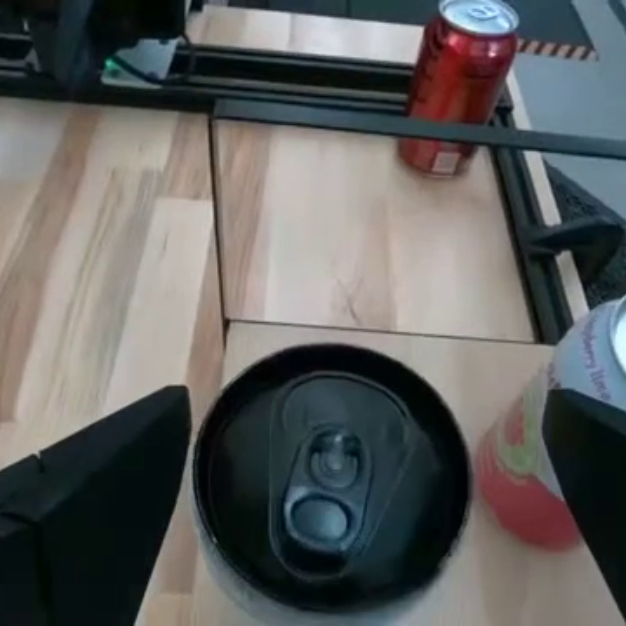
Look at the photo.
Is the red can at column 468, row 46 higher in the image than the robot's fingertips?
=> Yes.
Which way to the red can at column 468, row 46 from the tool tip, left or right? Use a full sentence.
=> The red can at column 468, row 46 lies to the gripper's right.
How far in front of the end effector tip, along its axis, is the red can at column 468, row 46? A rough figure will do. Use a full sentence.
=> The remaining forward travel before the fingers are even with the red can at column 468, row 46 is 0.32 metres.
